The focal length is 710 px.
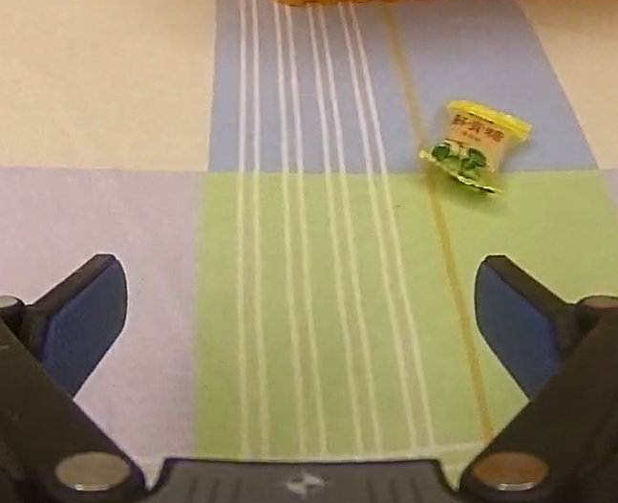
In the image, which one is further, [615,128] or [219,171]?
[615,128]

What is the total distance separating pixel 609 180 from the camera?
0.26 metres

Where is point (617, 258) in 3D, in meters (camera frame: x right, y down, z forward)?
(0.106, 0.006, 0.232)

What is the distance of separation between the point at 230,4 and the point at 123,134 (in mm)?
89

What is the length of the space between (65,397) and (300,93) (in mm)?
202

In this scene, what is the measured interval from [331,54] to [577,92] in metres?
0.11

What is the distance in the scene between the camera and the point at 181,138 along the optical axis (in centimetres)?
24.1

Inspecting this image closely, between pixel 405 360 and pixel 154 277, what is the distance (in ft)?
0.25

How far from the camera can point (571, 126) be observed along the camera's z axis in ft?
0.89

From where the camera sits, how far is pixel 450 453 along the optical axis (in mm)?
185

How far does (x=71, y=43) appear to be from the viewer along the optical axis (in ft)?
0.86

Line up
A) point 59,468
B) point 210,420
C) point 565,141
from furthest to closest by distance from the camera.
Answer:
point 565,141, point 210,420, point 59,468

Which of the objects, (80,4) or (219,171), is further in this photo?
(80,4)

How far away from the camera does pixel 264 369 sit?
19.4 centimetres

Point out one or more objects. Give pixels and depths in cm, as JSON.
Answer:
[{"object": "yellow-green candy", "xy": [478, 147], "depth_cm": 23.9}]

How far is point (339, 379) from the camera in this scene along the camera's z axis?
0.641 ft

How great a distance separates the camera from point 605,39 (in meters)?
0.31

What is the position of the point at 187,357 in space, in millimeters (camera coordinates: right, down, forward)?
(-33, 30, 193)
